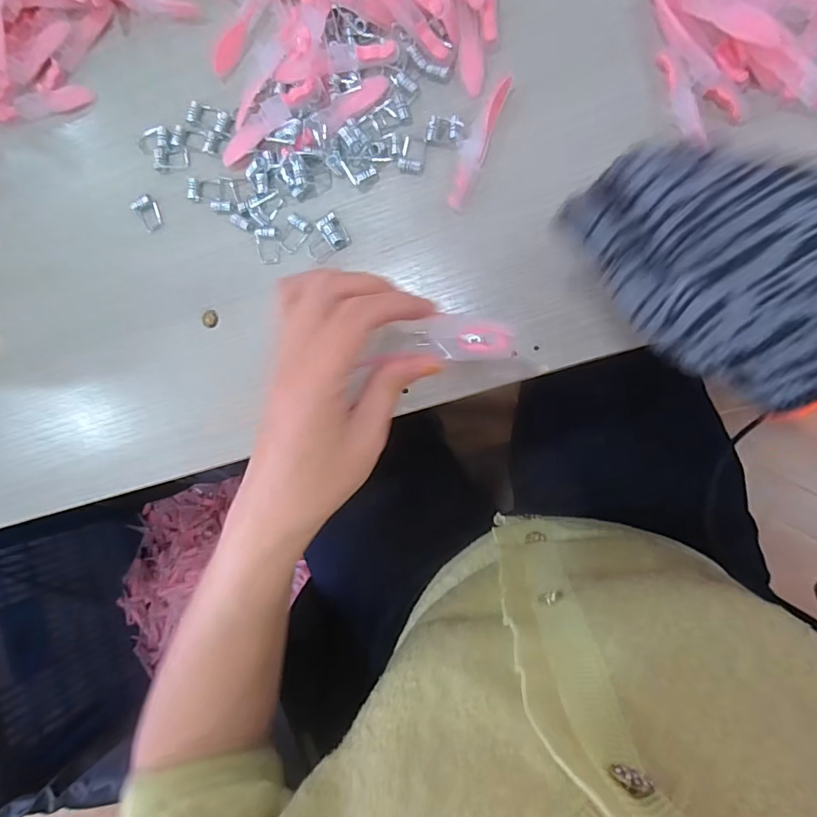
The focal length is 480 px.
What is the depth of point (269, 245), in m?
0.306
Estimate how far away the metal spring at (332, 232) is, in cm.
30.1
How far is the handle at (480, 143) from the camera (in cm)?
28.4
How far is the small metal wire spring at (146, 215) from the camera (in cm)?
32.4
